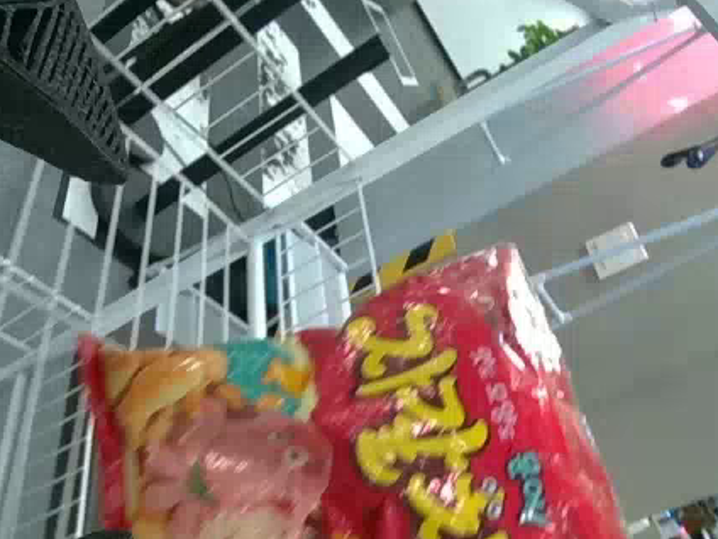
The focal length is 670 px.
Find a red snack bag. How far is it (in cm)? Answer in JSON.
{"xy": [469, 485], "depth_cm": 26.6}
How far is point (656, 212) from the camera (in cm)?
157.3
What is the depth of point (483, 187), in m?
1.949
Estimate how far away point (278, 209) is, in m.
0.517
